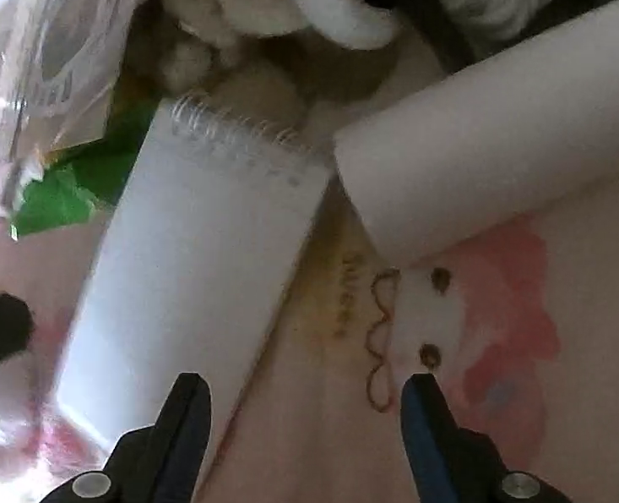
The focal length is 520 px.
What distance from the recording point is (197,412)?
10.7 cm

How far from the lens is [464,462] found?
0.085 metres

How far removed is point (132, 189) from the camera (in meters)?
0.172

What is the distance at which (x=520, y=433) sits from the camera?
140 millimetres

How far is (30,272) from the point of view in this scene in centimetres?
21.5

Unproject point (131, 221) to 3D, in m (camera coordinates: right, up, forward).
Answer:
(-0.061, 0.010, 0.172)

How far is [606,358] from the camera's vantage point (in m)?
0.136

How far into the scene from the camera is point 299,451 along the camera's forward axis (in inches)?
6.35

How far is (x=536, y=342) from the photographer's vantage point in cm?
14.5

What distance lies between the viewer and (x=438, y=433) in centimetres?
9.3
